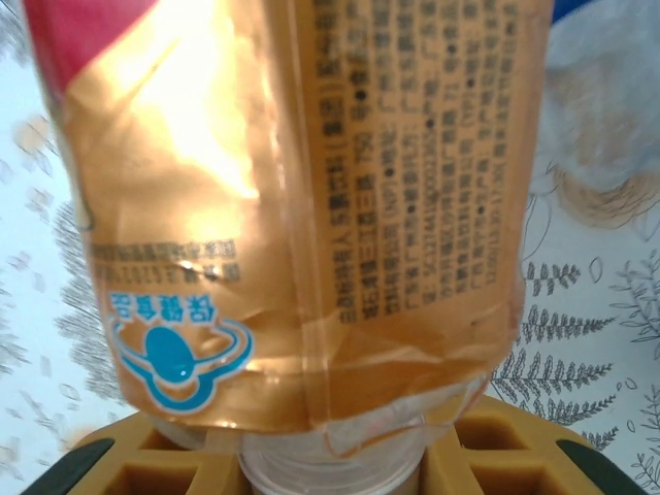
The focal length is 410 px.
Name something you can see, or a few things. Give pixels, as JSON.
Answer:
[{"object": "red-and-gold-labelled bottle", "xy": [309, 206]}]

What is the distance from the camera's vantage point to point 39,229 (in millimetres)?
168

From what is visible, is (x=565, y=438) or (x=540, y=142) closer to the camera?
(x=565, y=438)

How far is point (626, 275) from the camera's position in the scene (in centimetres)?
15.2

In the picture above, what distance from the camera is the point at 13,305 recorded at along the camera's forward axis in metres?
0.172

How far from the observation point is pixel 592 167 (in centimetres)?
15.0

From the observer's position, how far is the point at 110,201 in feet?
0.146

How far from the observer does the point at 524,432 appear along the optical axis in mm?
63

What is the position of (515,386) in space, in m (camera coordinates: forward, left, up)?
(0.158, -0.072, -0.055)

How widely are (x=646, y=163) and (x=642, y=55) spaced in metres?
0.039

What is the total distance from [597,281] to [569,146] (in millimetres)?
52

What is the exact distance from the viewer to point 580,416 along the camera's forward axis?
6.17 inches

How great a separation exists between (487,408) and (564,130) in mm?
123

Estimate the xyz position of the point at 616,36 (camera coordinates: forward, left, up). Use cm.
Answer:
(14.6, -10.3, 7.6)

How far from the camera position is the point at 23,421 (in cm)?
17.5

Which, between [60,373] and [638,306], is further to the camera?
[60,373]

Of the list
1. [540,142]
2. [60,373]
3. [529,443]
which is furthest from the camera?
[60,373]
